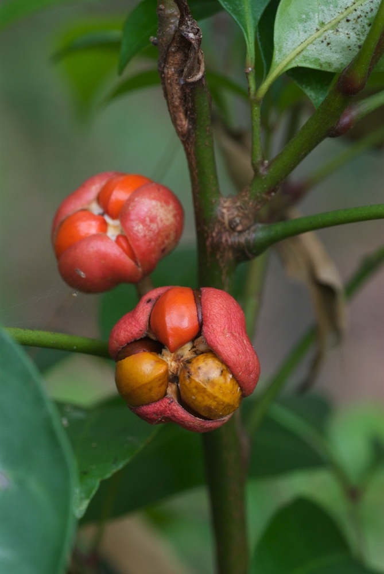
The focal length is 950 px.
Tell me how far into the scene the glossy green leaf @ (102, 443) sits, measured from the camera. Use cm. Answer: 13.3
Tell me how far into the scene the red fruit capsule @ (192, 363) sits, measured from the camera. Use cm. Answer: 11.3
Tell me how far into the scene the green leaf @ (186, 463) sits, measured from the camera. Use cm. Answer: 17.3
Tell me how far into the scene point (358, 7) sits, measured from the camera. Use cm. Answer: 12.2
